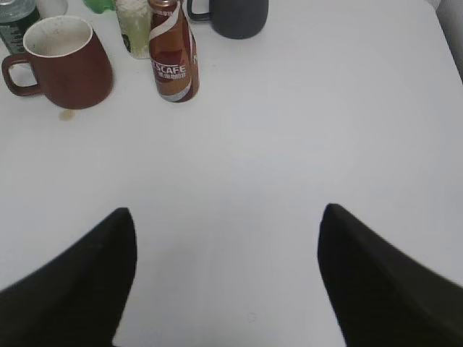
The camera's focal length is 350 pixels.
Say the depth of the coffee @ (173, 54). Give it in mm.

The camera is 402 mm from the coffee @ (173, 54).

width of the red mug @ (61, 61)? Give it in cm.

12.7 cm

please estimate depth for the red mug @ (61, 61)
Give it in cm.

Looks like 39.2 cm.

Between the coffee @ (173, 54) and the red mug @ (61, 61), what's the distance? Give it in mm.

Approximately 121 mm.

